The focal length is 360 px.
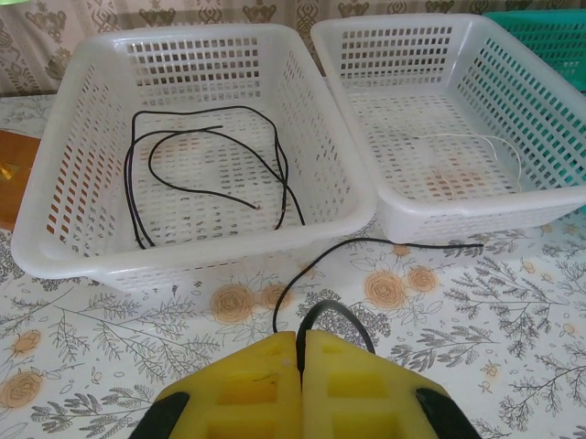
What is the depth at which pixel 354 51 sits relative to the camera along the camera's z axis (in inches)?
20.00

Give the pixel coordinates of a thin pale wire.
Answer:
(472, 134)

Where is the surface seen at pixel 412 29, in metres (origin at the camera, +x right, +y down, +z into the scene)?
(0.165, -0.270, 0.500)

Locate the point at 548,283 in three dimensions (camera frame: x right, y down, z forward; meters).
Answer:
(0.258, 0.065, 0.361)

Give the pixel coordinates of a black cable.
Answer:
[374, 240]

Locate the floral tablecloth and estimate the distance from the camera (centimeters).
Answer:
(513, 302), 34.6 centimeters

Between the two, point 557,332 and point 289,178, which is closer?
point 557,332

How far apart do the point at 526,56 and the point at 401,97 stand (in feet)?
0.549

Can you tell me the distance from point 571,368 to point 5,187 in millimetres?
587

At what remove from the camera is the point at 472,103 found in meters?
0.515

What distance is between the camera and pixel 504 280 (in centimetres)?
36.1

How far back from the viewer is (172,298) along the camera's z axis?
33.2 cm

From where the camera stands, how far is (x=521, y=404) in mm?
288

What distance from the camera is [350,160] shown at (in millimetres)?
310

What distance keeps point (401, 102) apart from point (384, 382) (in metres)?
0.534

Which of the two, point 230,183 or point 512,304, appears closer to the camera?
point 512,304

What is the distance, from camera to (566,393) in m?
0.295

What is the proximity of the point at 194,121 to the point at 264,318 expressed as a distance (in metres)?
0.300

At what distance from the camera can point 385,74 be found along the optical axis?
0.537 m

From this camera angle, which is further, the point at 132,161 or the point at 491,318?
the point at 132,161
